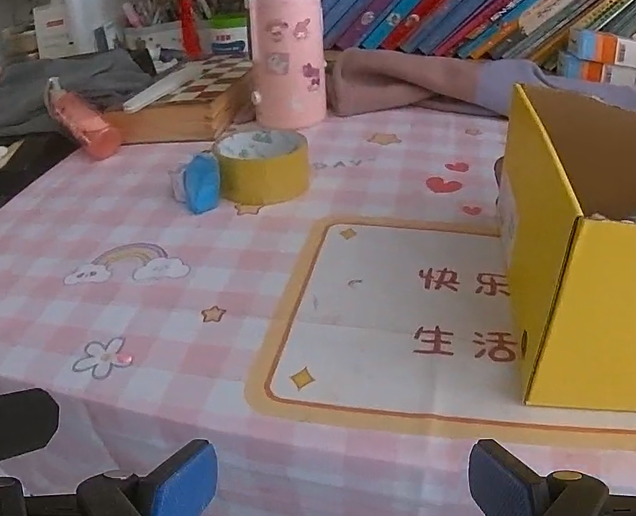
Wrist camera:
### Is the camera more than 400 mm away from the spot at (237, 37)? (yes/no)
yes

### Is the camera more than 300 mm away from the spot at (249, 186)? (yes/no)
yes

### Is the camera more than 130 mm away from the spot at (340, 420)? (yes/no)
yes

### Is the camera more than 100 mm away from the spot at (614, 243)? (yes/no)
yes

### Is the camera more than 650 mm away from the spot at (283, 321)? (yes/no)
no

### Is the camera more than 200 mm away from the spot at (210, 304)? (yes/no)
yes

